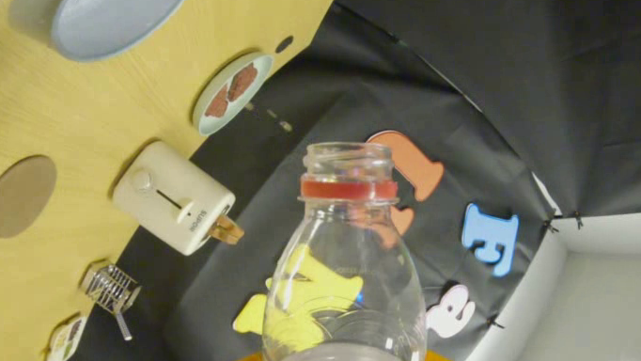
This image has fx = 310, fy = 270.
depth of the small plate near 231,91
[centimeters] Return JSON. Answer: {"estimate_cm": 56.1}
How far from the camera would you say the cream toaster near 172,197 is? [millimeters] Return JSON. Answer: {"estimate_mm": 403}
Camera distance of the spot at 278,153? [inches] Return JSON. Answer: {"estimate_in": 33.0}
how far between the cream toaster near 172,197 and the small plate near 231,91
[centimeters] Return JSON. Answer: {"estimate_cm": 27.6}
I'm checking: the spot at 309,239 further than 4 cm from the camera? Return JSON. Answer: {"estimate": true}
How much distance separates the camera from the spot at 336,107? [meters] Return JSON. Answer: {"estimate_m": 0.899}
